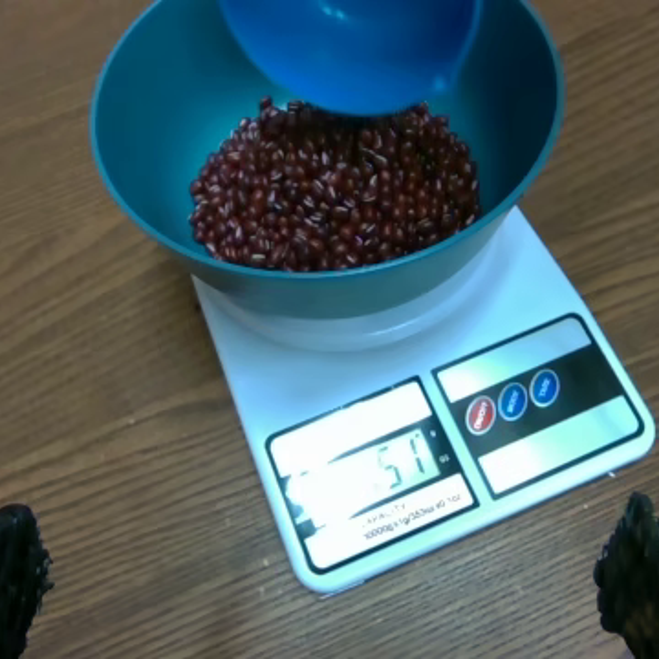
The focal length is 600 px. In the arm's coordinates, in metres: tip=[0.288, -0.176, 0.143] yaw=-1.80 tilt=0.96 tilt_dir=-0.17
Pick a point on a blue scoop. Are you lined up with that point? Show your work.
Blue scoop: pixel (367, 55)
Going straight down, the gripper lands at: (361, 606)
Error right in the picture ≈ 0.007 m
Error up in the picture ≈ 0.192 m
Picture right, in the arm's axes = (cos(yaw), sin(yaw)) = (cos(-1.80), sin(-1.80)) = (-0.227, -0.974)
Picture up, in the arm's axes = (-sin(yaw), cos(yaw)) = (0.974, -0.227)
Move = error right × picture right + error up × picture up = 0.007 × (-0.227, -0.974) + 0.192 × (0.974, -0.227) = (0.185, -0.050) m
Goal = tip + move = (0.288, -0.176) + (0.185, -0.050) = (0.473, -0.226) m
Distance to move = √(0.185² + (-0.050)²) = 0.192 m
Lined up (within 0.02 m)? 0.192 ≥ 0.02, so no
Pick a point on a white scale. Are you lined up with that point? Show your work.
White scale: pixel (436, 410)
Going straight down, the gripper lands at: (361, 606)
Error right in the picture ≈ 0.031 m
Error up in the picture ≈ 0.070 m
Picture right, in the arm's axes = (cos(yaw), sin(yaw)) = (cos(-1.80), sin(-1.80)) = (-0.227, -0.974)
Picture up, in the arm's axes = (-sin(yaw), cos(yaw)) = (0.974, -0.227)
Move = error right × picture right + error up × picture up = 0.031 × (-0.227, -0.974) + 0.070 × (0.974, -0.227) = (0.061, -0.046) m
Goal = tip + move = (0.288, -0.176) + (0.061, -0.046) = (0.349, -0.222) m
Distance to move = √(0.061² + (-0.046)²) = 0.076 m
Lined up (within 0.02 m)? 0.076 ≥ 0.02, so no
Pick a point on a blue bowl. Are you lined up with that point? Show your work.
Blue bowl: pixel (180, 83)
Going straight down, the gripper lands at: (361, 606)
Error right in the picture ≈ -0.074 m
Error up in the picture ≈ 0.199 m
Picture right, in the arm's axes = (cos(yaw), sin(yaw)) = (cos(-1.80), sin(-1.80)) = (-0.227, -0.974)
Picture up, in the arm's axes = (-sin(yaw), cos(yaw)) = (0.974, -0.227)
Move = error right × picture right + error up × picture up = -0.074 × (-0.227, -0.974) + 0.199 × (0.974, -0.227) = (0.211, 0.027) m
Goal = tip + move = (0.288, -0.176) + (0.211, 0.027) = (0.499, -0.149) m
Distance to move = √(0.211² + 0.027²) = 0.213 m
Lined up (within 0.02 m)? 0.213 ≥ 0.02, so no
